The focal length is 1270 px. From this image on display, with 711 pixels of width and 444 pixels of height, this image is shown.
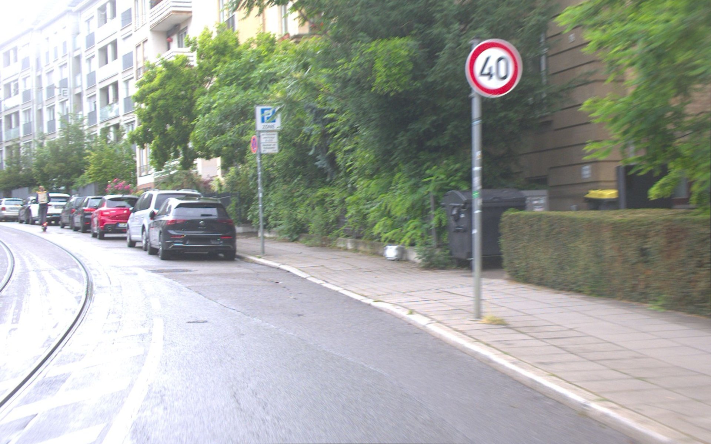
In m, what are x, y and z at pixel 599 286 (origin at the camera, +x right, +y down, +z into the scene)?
(3.02, 0.84, 15.52)

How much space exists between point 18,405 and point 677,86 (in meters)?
7.55

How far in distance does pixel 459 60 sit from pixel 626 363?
12557 millimetres

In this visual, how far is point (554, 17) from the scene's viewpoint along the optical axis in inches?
894

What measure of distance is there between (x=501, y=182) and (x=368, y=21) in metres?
3.99

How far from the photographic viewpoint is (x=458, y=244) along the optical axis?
76.4 ft

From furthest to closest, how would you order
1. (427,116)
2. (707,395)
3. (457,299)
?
(427,116)
(457,299)
(707,395)

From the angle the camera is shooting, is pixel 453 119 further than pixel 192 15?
No

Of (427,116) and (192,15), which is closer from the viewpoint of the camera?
(427,116)

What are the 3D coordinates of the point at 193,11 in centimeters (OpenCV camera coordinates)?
(-816, -1050, 6492)

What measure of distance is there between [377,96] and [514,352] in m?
12.4

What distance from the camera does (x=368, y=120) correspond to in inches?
952

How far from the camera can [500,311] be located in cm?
1596

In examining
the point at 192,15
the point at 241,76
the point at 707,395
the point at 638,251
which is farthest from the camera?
the point at 192,15

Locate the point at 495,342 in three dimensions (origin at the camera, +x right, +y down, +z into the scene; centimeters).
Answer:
(144, 126, 1287)

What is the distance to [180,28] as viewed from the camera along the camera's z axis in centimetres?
6625

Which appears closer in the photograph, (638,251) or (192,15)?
(638,251)

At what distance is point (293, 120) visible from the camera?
29.4 metres

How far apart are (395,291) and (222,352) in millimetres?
8268

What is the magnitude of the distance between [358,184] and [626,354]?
18.3 metres

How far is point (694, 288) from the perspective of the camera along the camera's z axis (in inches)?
511

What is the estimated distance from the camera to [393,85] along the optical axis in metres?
22.6

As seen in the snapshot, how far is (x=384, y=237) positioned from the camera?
25241 millimetres
